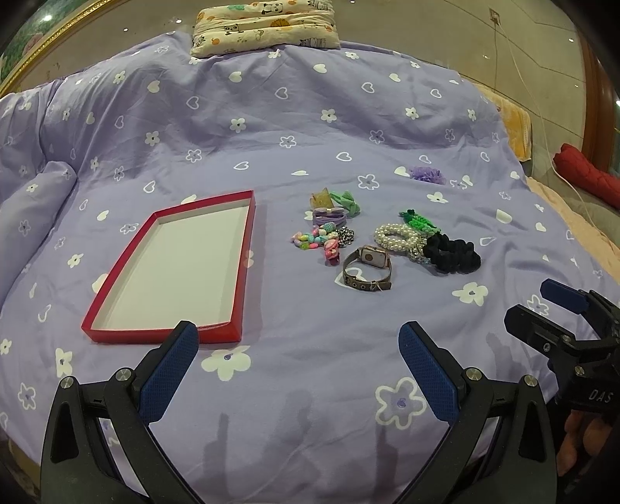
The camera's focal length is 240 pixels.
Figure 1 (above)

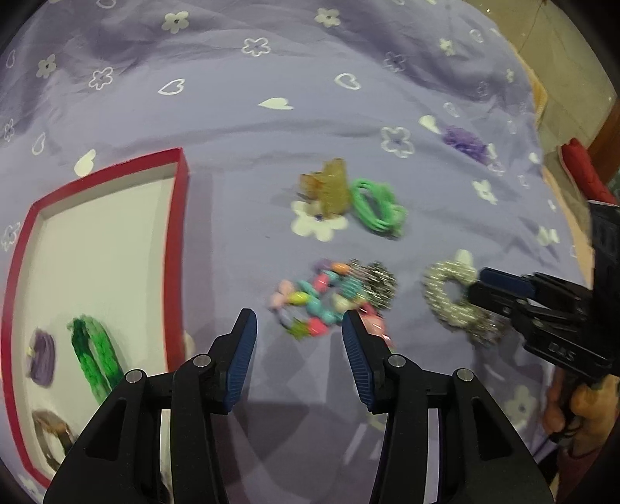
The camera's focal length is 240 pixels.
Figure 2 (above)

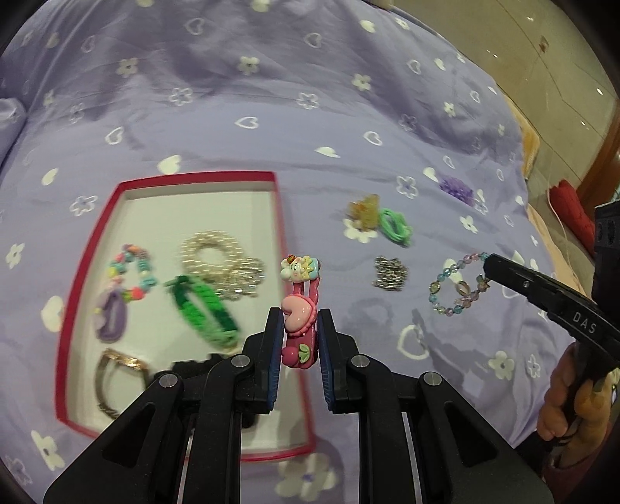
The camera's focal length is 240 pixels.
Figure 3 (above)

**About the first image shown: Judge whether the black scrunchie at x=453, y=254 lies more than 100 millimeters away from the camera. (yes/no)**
Yes.

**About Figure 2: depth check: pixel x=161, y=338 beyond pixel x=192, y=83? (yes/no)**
No.

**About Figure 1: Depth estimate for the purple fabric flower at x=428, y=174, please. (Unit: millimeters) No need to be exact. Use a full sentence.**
Seen from the camera, the purple fabric flower at x=428, y=174 lies at a depth of 435 millimeters.

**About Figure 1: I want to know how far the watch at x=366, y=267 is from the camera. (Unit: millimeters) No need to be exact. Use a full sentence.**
The camera sees the watch at x=366, y=267 at a depth of 277 millimeters.

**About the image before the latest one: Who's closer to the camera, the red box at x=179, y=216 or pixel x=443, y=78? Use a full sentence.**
Of pixel x=443, y=78 and the red box at x=179, y=216, the one nearer the lens is the red box at x=179, y=216.

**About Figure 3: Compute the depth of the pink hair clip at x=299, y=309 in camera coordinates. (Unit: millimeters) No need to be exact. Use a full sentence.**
Relative to the camera, the pink hair clip at x=299, y=309 sits at a depth of 115 millimeters.

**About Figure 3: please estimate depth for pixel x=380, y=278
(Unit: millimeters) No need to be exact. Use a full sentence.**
From where the picture was taken, pixel x=380, y=278 is about 250 millimeters away.

